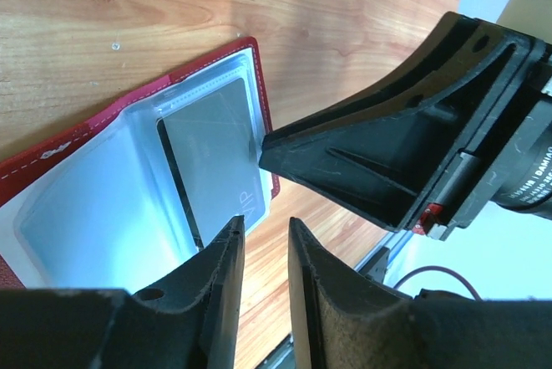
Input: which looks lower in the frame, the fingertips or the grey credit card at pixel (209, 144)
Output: In the frame, the fingertips appear lower than the grey credit card at pixel (209, 144).
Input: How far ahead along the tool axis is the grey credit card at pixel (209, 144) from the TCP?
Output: About 1.6 in, forward only.
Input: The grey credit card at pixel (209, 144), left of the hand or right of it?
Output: It's left for the grey credit card at pixel (209, 144).
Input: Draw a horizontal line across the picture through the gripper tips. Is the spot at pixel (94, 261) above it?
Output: No.
